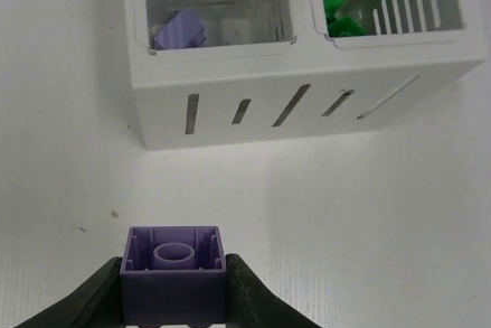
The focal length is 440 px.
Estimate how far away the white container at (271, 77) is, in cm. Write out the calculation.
True span ≈ 18.5 cm
Edges: (129, 44), (480, 17)
Apparent span = sqrt((480 - 129)^2 + (44 - 17)^2) = 352 px
Distance = focal length * true span / apparent span = 440 * 18.5 / 352 = 23.1 cm
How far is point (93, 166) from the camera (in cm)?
34.4
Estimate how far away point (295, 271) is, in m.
0.340
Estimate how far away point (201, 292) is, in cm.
13.3
